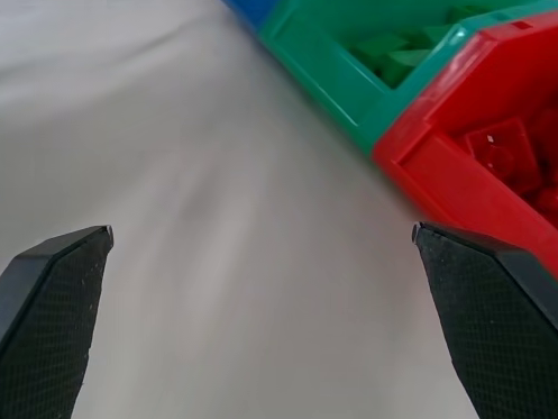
[INFO] the surface at (x=356, y=108) vs the surface at (x=449, y=338) closest: the surface at (x=449, y=338)
[INFO] the surface at (x=180, y=176) vs the surface at (x=460, y=83) closest: the surface at (x=460, y=83)
[INFO] the surface at (x=472, y=393) vs the surface at (x=421, y=118) closest: the surface at (x=472, y=393)
[INFO] depth of the surface at (x=76, y=242): 8.2 centimetres
